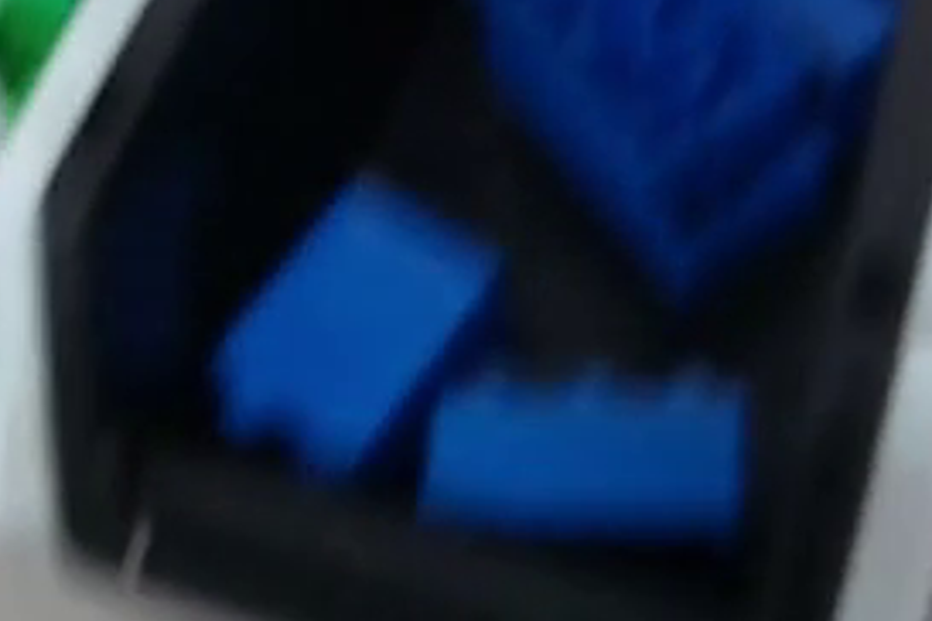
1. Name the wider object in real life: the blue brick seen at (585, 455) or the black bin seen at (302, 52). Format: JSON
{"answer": "black bin"}
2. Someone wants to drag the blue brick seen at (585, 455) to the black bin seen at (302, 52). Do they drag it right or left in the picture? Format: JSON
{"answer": "left"}
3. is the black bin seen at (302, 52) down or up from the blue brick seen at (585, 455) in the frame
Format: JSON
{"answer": "up"}
